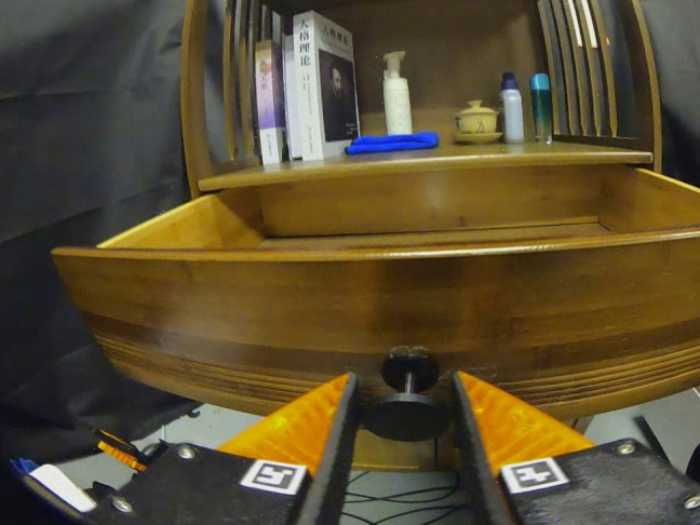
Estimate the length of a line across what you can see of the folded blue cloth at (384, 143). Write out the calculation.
True size ≈ 14.4 cm
Edges: (348, 146), (439, 139)
Apparent size = √((439 − 348)² + (146 − 139)²) = 91 px
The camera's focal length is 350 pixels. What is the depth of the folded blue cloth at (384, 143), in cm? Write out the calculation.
Distance from the camera = focal length × true size / apparent size = 350 × 14.4 / 91 = 55.4 cm
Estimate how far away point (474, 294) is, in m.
0.13
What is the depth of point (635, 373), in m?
0.15
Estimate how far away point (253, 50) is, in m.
0.48
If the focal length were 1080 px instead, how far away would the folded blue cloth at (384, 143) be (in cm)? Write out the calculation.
Distance from the camera = focal length × true size / apparent size = 1080 × 14.4 / 91 = 170.9 cm
